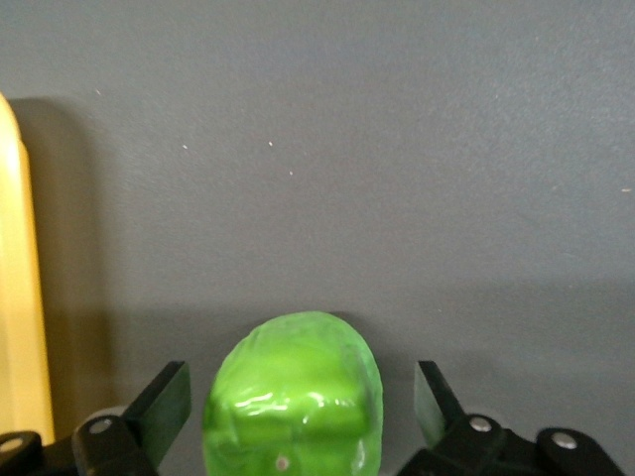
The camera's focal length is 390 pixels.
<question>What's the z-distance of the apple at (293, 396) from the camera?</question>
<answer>4.8 inches</answer>
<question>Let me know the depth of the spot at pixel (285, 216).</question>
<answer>7.3 inches</answer>
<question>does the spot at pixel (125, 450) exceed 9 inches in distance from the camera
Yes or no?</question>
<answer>No</answer>
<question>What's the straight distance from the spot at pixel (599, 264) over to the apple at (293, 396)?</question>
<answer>6.0 inches</answer>
